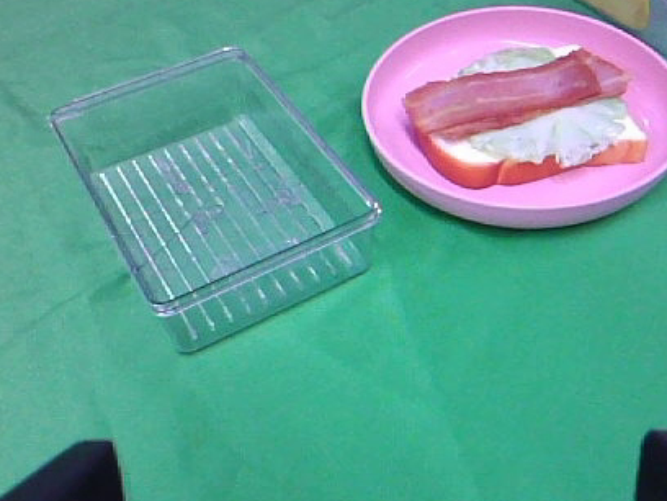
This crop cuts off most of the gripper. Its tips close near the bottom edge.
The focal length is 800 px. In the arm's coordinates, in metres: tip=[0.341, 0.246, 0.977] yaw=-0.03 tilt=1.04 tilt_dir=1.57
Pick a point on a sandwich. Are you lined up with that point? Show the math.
Sandwich: pixel (530, 112)
Going straight down, the gripper lands: below the image
Gap right in the image ≈ 0.095 m
Gap up in the image ≈ 0.356 m
Image right, in the arm's axes = (cos(yaw), sin(yaw)) = (cos(-0.03), sin(-0.03)) = (1.000, -0.030)
Image up, in the arm's axes = (-sin(yaw), cos(yaw)) = (0.030, 1.000)
Move = gap right × image right + gap up × image up = 0.095 × (1.000, -0.030) + 0.356 × (0.030, 1.000) = (0.106, 0.353) m
Goal = tip + move = (0.341, 0.246) + (0.106, 0.353) = (0.447, 0.599) m
Length of the move = √(0.106² + 0.353²) = 0.369 m
Lined up (within 0.02 m)? 0.369 ≥ 0.02, so no
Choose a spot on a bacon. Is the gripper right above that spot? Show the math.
Bacon: pixel (461, 107)
Going straight down, the gripper lands: below the image
Gap right in the image ≈ 0.051 m
Gap up in the image ≈ 0.358 m
Image right, in the arm's axes = (cos(yaw), sin(yaw)) = (cos(-0.03), sin(-0.03)) = (1.000, -0.030)
Image up, in the arm's axes = (-sin(yaw), cos(yaw)) = (0.030, 1.000)
Move = gap right × image right + gap up × image up = 0.051 × (1.000, -0.030) + 0.358 × (0.030, 1.000) = (0.062, 0.356) m
Goal = tip + move = (0.341, 0.246) + (0.062, 0.356) = (0.403, 0.602) m
Length of the move = √(0.062² + 0.356²) = 0.361 m
Lined up (within 0.02 m)? 0.361 ≥ 0.02, so no
